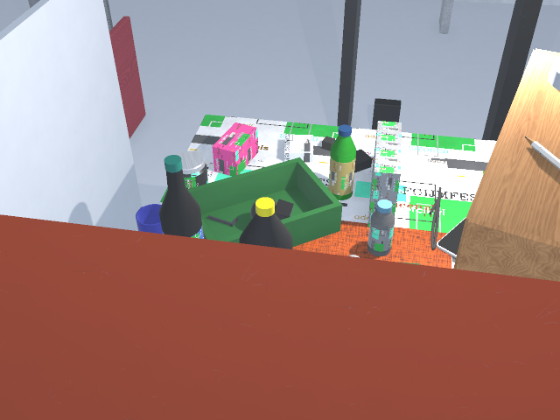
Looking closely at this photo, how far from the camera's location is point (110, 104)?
1734 mm

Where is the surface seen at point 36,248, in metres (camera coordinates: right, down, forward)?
(-0.227, 0.035, 0.577)

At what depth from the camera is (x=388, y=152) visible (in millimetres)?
1343

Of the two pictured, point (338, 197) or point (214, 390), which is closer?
point (214, 390)

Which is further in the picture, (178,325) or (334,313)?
(178,325)

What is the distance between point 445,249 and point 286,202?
355 mm

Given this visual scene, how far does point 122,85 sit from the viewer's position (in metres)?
2.86

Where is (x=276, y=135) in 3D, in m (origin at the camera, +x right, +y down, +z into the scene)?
(-0.008, -0.204, 1.687)

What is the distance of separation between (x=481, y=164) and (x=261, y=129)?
0.59m

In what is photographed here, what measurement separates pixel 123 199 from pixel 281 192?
0.64m

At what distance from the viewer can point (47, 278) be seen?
0.60 metres

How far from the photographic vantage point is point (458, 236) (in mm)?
1352

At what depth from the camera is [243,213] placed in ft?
4.68

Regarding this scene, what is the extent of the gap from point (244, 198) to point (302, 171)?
0.15m

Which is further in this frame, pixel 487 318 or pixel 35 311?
pixel 35 311

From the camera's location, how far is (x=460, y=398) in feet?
1.99

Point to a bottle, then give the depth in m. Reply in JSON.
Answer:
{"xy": [381, 229], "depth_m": 1.269}

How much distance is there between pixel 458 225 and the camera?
1381 mm
